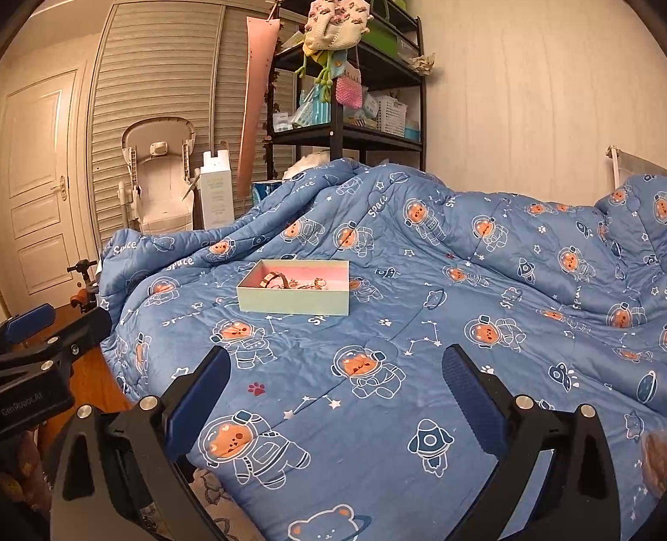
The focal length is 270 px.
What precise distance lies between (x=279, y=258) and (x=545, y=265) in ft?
2.25

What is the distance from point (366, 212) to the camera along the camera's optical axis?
2.214ft

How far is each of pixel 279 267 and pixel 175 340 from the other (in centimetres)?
29.0

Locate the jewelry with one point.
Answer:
(292, 281)

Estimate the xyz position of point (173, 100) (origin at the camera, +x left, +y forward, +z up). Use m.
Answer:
(1.049, 1.229, 1.112)

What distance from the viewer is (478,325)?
1.320 ft

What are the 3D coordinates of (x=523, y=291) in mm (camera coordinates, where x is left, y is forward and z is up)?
(-446, 506, -50)

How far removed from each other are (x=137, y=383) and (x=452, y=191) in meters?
0.94

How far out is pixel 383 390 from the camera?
0.29 m

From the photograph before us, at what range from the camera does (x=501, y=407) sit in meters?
0.06

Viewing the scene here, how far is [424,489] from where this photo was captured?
0.535ft

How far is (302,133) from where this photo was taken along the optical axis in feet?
3.43

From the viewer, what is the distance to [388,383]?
30.5cm

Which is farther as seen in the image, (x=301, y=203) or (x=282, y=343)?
(x=301, y=203)

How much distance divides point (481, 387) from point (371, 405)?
22.5 cm

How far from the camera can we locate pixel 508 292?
51.8 cm

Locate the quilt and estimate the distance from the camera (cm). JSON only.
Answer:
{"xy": [421, 358], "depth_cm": 34.9}

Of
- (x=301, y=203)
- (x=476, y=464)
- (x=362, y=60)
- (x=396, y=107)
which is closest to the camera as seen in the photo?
(x=476, y=464)

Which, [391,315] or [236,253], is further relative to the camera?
[236,253]
